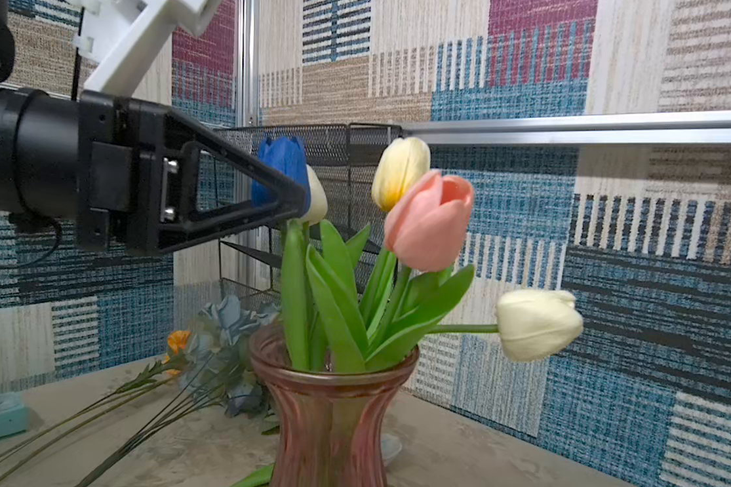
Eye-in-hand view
### With x growing to the right, is centre_x minus the white tulip at (536, 316)'s x greater than zero?
No.

### On the horizontal interval spanning the centers of the white tulip at (536, 316) and the yellow tulip at (405, 158), which end, right or left, is the white tulip at (536, 316) at?
Right.

### If the two objects switched spots, which would shift right in the camera's view, the pink tulip at (427, 221) or the blue tulip at (287, 155)?
The blue tulip.

### If the blue tulip at (287, 155) drifted to the left in the image, would it gain clearance from the yellow tulip at (405, 158)?
Yes.

### For the pink tulip at (427, 221) and the blue tulip at (287, 155) to be equally far from the camera by moving only the pink tulip at (427, 221), should the pink tulip at (427, 221) go toward the camera or away from the camera?
Away from the camera.

